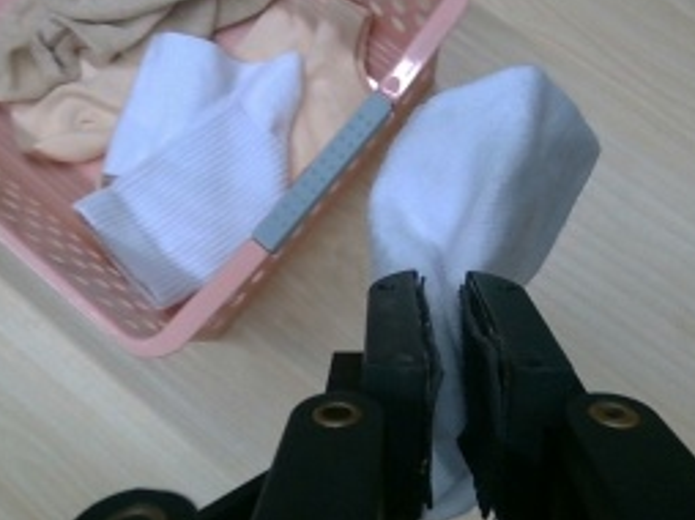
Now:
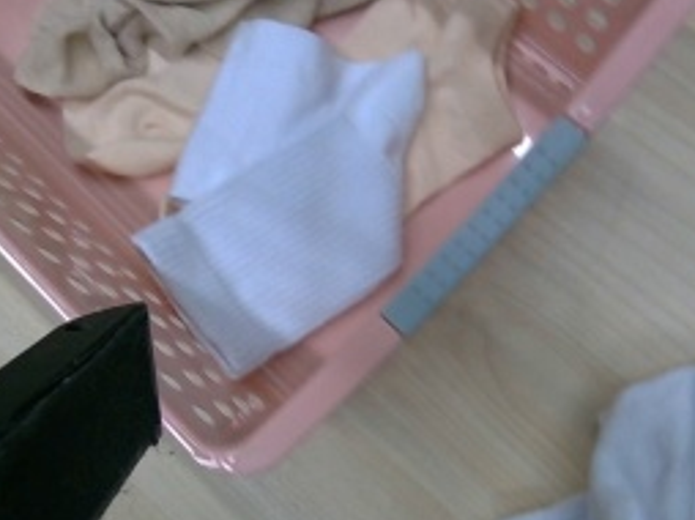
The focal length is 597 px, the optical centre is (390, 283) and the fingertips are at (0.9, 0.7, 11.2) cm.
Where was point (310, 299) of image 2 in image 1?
[218, 248]
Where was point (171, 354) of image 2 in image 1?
[107, 287]
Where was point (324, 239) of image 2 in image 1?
[226, 200]
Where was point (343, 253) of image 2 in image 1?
[242, 210]
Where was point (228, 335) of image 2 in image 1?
[154, 277]
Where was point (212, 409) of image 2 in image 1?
[139, 322]
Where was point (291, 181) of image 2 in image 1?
[197, 157]
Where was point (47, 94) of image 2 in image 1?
out of view
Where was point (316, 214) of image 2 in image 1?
[219, 181]
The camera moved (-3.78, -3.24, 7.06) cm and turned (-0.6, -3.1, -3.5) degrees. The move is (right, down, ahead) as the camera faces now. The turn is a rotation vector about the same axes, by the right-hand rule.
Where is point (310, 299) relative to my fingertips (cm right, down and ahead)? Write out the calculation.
In image 1: (218, 248)
Lens distortion: small
Without the rotation = (218, 248) rotated by (0.6, 3.1, 3.5) degrees = (255, 233)
Disparity in y = 233 - 299 = -66 px
Pixels from centre = 233 - 283 = -50 px
Depth = (focal length · move down - pixels from centre · move ahead) / disparity = (597 · (-3.24) - (-50) · 7.06) / (-66) = (-1934.28 - (-353)) / (-66) = -1581.28 / (-66) = 24.0 cm
Right of the camera = (x - centre x) · depth / focal length = (310 - 390) · 24.0 / 597 = -3.2 cm
Down from the camera = (y - centre y) · depth / focal length = (299 - 283) · 24.0 / 597 = 0.6 cm
Offset = (right, down, depth) - fingertips = (-3.2, 0.6, 24.0) - (0.9, 0.7, 11.2) = (-4.1, -0.1, 12.8) cm
If I closed now, would that point be between the fingertips? no
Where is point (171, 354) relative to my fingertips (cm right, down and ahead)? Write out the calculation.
In image 1: (107, 287)
Lens distortion: small
Without the rotation = (107, 287) rotated by (0.6, 3.1, 3.5) degrees = (146, 265)
Disparity in y = 265 - 354 = -89 px
Pixels from centre = 265 - 283 = -18 px
Depth = (focal length · move down - pixels from centre · move ahead) / disparity = (597 · (-3.24) - (-18) · 7.06) / (-89) = (-1934.28 - (-127.08)) / (-89) = -1807.2 / (-89) = 20.3 cm
Right of the camera = (x - centre x) · depth / focal length = (171 - 390) · 20.3 / 597 = -7.4 cm
Down from the camera = (y - centre y) · depth / focal length = (354 - 283) · 20.3 / 597 = 2.4 cm
Offset = (right, down, depth) - fingertips = (-7.4, 2.4, 20.3) - (0.9, 0.7, 11.2) = (-8.3, 1.7, 9.1) cm
If I closed now, would that point be between the fingertips? no
